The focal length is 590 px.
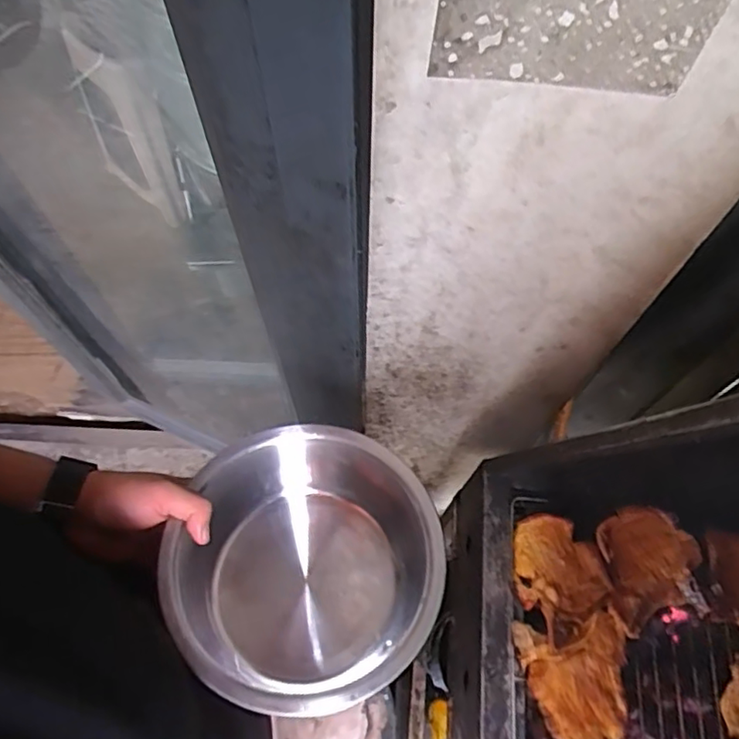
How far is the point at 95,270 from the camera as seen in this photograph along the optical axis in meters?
1.766

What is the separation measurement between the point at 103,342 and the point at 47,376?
221 millimetres

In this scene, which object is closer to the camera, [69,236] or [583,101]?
[583,101]

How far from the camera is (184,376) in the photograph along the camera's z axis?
1.492 metres

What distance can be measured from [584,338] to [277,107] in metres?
0.347

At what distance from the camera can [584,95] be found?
1.029 feet

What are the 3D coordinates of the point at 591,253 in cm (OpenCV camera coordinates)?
(16.2, -8.5, 43.2)

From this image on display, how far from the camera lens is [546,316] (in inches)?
20.35

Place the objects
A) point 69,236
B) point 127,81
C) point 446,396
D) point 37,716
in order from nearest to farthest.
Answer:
point 37,716 → point 446,396 → point 127,81 → point 69,236

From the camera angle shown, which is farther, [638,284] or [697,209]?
[638,284]

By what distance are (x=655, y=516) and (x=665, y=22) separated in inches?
21.03

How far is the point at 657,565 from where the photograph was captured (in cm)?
63.0

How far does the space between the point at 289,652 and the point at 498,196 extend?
422 millimetres

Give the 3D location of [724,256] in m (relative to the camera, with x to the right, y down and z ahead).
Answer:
(0.388, -0.124, 0.645)

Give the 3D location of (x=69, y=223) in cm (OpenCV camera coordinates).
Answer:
(-91.4, -44.6, 179.6)

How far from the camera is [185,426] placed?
146.7 cm

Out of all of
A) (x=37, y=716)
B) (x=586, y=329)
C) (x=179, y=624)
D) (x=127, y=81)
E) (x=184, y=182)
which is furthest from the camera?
(x=184, y=182)

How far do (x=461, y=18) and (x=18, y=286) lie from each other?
0.912m

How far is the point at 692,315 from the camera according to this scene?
798 millimetres

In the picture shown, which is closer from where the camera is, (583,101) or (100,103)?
(583,101)

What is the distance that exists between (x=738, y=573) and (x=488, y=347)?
375mm

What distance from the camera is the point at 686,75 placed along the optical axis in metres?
0.297

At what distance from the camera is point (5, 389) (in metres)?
1.533
